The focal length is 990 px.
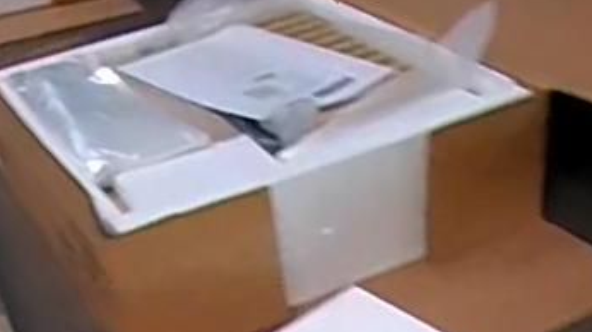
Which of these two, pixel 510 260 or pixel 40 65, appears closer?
pixel 510 260

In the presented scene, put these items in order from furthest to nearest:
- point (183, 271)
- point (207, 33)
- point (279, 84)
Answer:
point (207, 33) > point (279, 84) > point (183, 271)

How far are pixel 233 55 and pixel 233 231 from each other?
1.150 feet

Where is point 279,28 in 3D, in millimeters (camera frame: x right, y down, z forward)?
(-21, -177, 1272)

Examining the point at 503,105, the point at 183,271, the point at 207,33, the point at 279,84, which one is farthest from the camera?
the point at 207,33

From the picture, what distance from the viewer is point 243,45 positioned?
1231mm

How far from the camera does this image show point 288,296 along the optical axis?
0.96 meters

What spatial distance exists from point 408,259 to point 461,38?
9.87 inches

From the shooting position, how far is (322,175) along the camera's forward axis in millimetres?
940

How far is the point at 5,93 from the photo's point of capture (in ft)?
3.77

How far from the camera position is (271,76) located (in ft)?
3.78

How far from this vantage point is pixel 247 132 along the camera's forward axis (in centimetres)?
103.6

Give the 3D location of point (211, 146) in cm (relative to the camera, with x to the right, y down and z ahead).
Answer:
(-8.8, -2.0, 102.5)

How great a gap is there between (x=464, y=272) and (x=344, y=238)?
0.14m

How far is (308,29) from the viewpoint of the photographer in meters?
1.26

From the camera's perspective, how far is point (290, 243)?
3.097 feet

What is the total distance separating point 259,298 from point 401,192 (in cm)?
17.9

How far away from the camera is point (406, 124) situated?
1004 mm

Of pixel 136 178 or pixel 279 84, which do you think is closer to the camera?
pixel 136 178

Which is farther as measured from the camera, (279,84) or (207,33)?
(207,33)

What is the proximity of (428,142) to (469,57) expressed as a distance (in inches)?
5.25

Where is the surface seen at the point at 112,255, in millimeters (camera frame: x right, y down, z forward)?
(-165, 81, 880)

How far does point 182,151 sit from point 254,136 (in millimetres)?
77
